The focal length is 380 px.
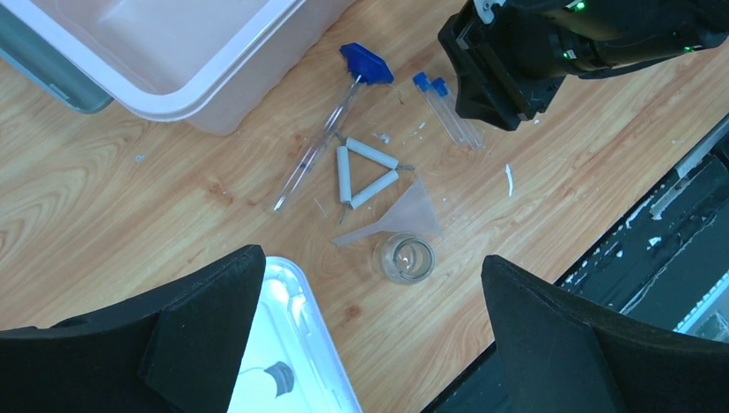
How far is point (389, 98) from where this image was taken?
38.7 centimetres

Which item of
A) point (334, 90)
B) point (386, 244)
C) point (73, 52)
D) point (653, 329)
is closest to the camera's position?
point (653, 329)

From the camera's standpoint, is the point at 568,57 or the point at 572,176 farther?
the point at 572,176

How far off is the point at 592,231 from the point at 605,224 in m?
0.018

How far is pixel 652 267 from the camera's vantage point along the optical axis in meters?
0.394

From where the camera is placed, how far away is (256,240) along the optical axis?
360 millimetres

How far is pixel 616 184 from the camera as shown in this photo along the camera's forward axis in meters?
0.402

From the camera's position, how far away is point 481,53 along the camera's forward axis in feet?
0.851

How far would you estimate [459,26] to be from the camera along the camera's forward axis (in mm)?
255

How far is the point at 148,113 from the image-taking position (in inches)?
8.69

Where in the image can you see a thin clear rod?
(323, 140)

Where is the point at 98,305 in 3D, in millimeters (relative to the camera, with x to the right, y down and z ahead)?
(-239, 88, 342)

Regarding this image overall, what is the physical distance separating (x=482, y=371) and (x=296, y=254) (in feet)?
0.705

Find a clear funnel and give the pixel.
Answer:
[401, 215]

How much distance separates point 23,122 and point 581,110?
0.551 meters

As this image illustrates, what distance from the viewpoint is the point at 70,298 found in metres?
0.340

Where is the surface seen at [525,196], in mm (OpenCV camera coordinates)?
(167, -10, 390)

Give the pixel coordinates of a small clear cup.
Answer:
(403, 257)

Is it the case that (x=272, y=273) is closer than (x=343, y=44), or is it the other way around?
(x=272, y=273)

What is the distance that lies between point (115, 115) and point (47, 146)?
0.064 metres
